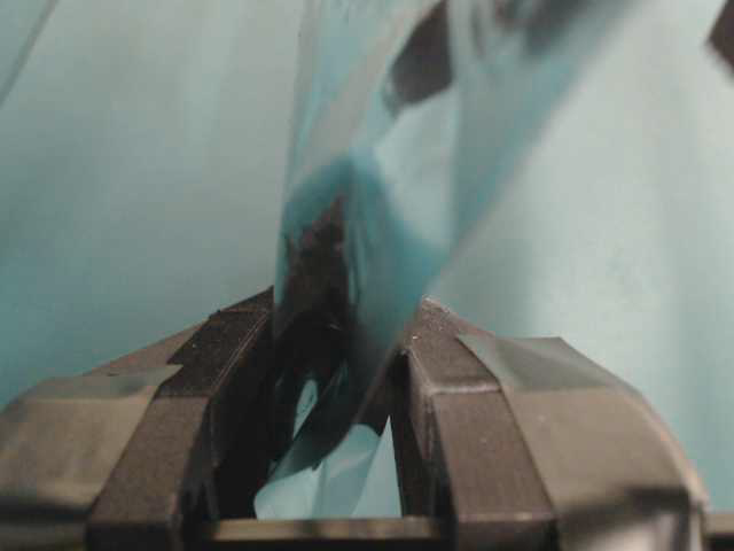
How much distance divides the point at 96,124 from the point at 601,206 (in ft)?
0.525

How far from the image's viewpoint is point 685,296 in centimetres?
21.5

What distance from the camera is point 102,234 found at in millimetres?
204

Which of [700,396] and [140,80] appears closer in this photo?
[700,396]

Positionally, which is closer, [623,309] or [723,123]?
[623,309]

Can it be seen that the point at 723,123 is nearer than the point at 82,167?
No

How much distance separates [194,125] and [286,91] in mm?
33

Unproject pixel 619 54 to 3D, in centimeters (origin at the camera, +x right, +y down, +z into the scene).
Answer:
(9.9, -8.1, 27.2)

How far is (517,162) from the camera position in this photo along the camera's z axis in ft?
0.767

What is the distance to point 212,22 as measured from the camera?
0.845 ft

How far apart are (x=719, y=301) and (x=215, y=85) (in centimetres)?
17.1

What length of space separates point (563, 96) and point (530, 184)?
4.2cm

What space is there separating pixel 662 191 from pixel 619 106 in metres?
0.038

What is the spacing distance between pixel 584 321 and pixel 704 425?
0.134 feet

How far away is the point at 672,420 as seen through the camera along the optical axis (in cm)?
19.2

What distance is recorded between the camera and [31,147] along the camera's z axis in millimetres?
219

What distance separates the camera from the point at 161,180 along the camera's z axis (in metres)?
0.217

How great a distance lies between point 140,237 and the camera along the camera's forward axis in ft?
0.673

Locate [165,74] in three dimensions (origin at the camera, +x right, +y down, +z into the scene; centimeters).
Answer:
(-6.2, -6.5, 24.1)

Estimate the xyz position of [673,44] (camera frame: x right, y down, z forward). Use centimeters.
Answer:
(12.3, -8.7, 27.8)

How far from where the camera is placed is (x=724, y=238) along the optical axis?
0.750 ft
